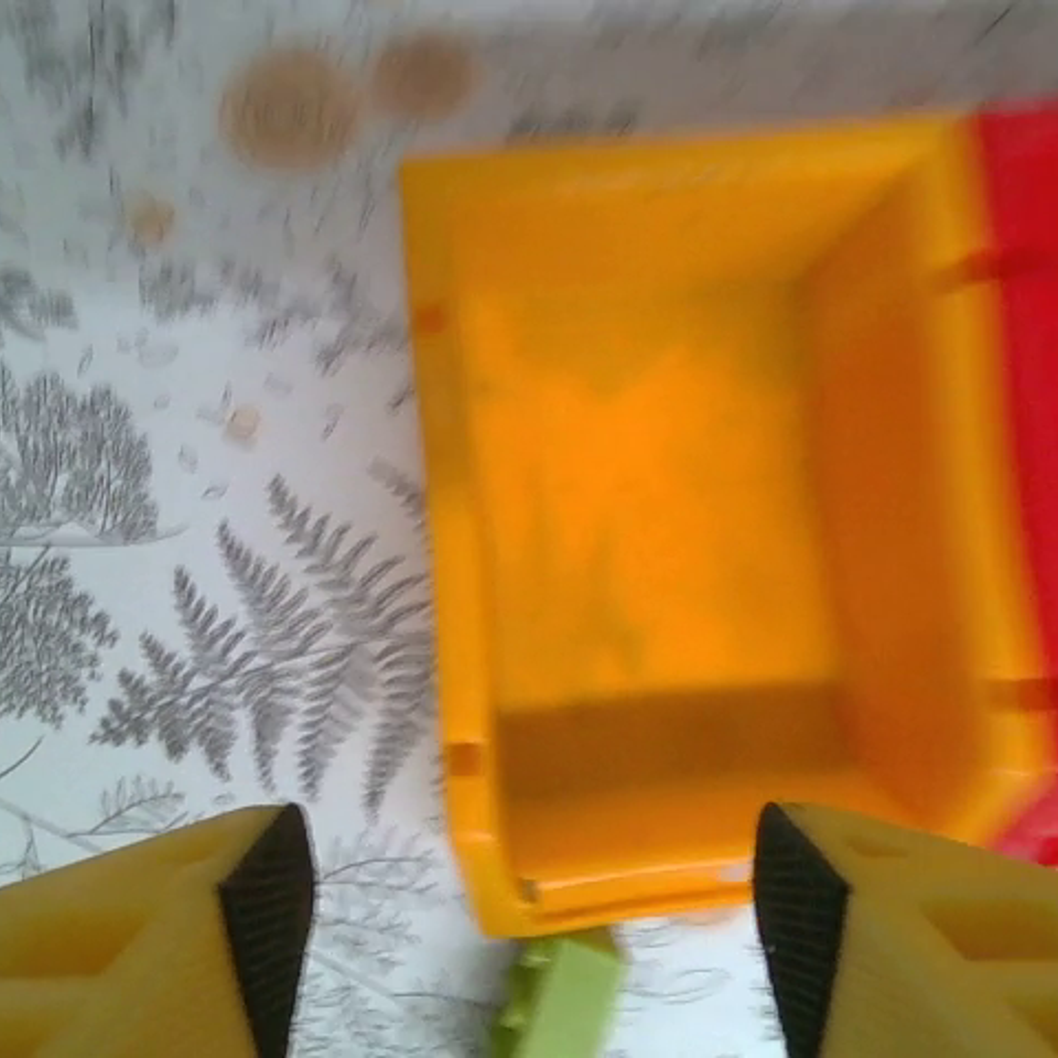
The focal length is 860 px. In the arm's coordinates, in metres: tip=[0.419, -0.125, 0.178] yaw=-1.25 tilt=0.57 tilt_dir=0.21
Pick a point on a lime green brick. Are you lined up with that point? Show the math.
Lime green brick: pixel (565, 1003)
Going straight down, the gripper lands at: (502, 746)
Offset right in the image ≈ 0.018 m
Offset up in the image ≈ -0.073 m
Image right, in the arm's axes = (cos(yaw), sin(yaw)) = (cos(-1.25), sin(-1.25)) = (0.315, -0.949)
Image up, in the arm's axes = (-sin(yaw), cos(yaw)) = (0.949, 0.315)
Move = offset right · image right + offset up · image up = 0.018 · (0.315, -0.949) + (-0.073) · (0.949, 0.315) = (-0.064, -0.040) m
New position = tip + move = (0.419, -0.125) + (-0.064, -0.040) = (0.355, -0.165) m
Length of the move = √((-0.064)² + (-0.040)²) = 0.075 m
Lined up (within 0.02 m)? 0.075 ≥ 0.02, so no
